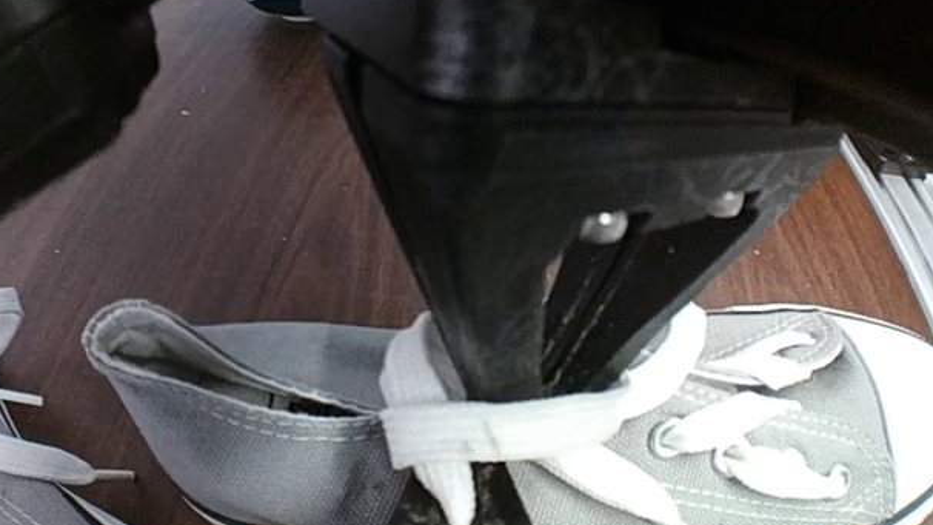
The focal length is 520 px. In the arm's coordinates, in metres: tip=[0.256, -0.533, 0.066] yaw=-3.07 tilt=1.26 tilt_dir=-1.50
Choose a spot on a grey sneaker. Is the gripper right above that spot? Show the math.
Grey sneaker: at (767, 425)
Spot straight below the gripper: (461, 462)
Offset right in the picture: about 0.069 m
Offset up in the picture: about 0.003 m
Picture right, in the arm's axes = (cos(yaw), sin(yaw)) = (cos(-3.07), sin(-3.07)) = (-0.997, -0.072)
Picture up, in the arm's axes = (-sin(yaw), cos(yaw)) = (0.072, -0.997)
Move = offset right * picture right + offset up * picture up = 0.069 * (-0.997, -0.072) + 0.003 * (0.072, -0.997) = (-0.069, -0.008) m
New position = tip + move = (0.256, -0.533) + (-0.069, -0.008) = (0.187, -0.541) m
Length of the move = sqrt((-0.069)^2 + (-0.008)^2) = 0.069 m
Lined up (within 0.02 m)? 0.069 >= 0.02, so no
